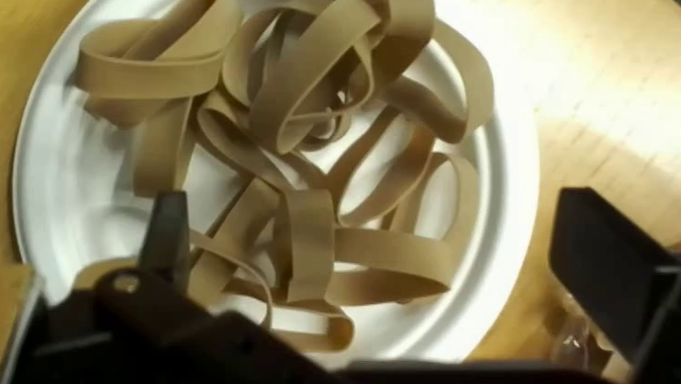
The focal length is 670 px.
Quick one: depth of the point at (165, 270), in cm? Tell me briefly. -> Measured from the camera, the point at (165, 270) is 12.2 cm away.
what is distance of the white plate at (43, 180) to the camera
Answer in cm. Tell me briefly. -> In this image, the depth of the white plate at (43, 180) is roughly 20.9 cm.
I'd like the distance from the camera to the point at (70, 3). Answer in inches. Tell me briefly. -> In this image, the depth of the point at (70, 3) is roughly 8.2 in.
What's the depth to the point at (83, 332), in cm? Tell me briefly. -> The point at (83, 332) appears at a camera distance of 10.9 cm.
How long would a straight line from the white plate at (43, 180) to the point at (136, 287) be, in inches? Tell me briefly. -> The white plate at (43, 180) and the point at (136, 287) are 4.6 in apart.
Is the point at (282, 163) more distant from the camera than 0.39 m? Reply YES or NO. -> NO.
